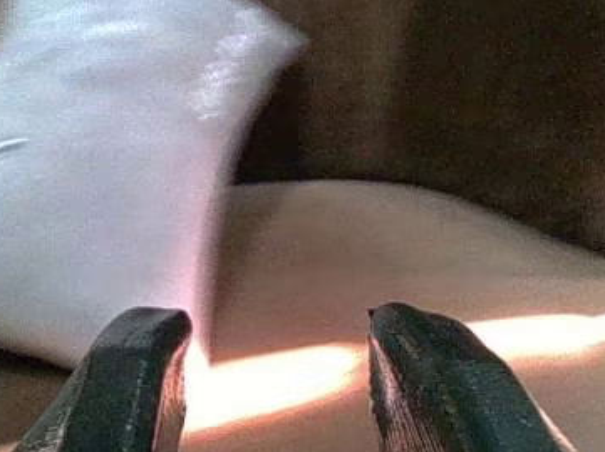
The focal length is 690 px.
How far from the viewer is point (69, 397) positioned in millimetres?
70

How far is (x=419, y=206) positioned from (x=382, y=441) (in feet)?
2.111

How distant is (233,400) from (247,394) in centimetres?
1.0

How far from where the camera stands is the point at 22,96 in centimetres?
44.6

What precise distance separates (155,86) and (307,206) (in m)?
0.258

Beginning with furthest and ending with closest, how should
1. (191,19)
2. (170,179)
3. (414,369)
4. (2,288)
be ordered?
(191,19)
(170,179)
(2,288)
(414,369)

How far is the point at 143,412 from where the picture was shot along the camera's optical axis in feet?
0.217

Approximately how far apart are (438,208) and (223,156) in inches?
10.80

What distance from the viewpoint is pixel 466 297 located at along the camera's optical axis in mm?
536

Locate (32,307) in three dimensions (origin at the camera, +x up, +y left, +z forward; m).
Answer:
(-0.048, 0.161, 0.392)

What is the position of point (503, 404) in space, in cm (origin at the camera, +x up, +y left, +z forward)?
(-1.8, -2.0, 7.1)

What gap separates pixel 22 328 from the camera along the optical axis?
39.9cm

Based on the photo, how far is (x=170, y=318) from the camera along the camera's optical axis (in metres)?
0.090

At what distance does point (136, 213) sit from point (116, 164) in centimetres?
3.6

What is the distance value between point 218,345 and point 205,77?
0.708 feet

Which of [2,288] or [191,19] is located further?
[191,19]

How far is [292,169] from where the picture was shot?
0.779 meters

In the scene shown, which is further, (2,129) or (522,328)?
(522,328)

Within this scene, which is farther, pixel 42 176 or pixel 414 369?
pixel 42 176

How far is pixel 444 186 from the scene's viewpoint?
0.767m

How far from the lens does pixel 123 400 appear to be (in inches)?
2.66

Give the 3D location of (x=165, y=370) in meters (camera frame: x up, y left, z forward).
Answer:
(-0.016, 0.015, 0.075)

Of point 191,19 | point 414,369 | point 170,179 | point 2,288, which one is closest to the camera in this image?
point 414,369
